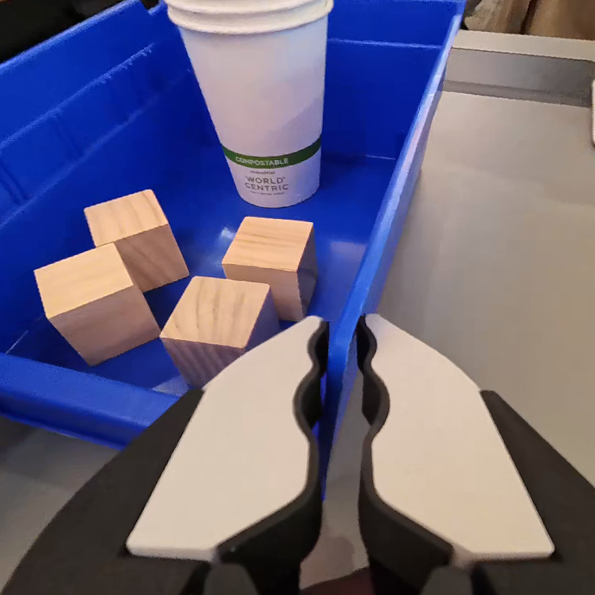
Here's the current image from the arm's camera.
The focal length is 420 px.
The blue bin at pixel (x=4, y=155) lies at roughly 24.1 centimetres from the camera.
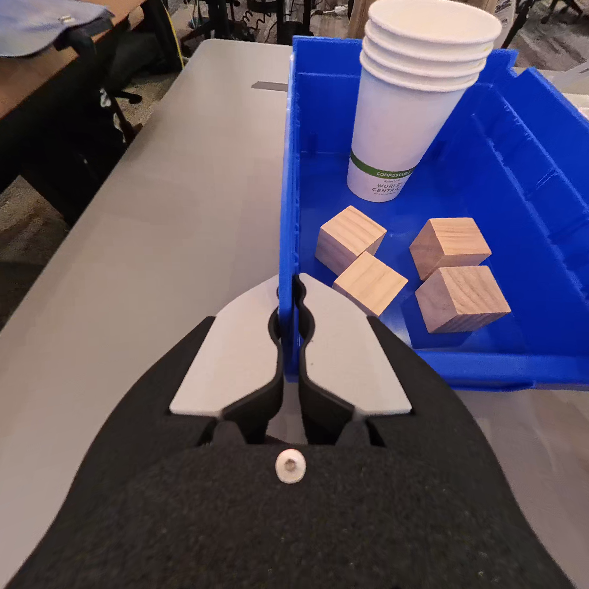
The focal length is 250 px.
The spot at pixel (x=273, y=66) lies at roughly 42.8 centimetres from the camera.
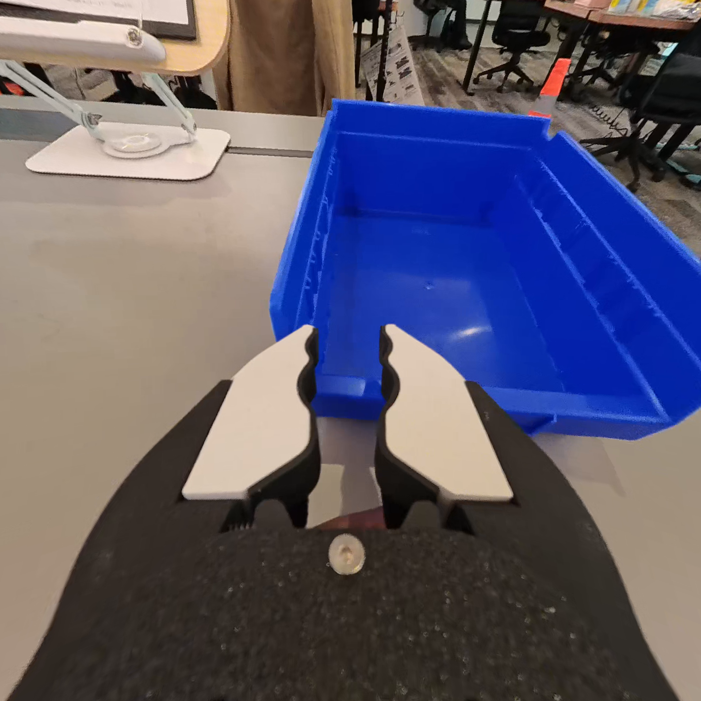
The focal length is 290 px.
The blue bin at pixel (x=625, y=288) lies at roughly 18.5 centimetres from the camera.
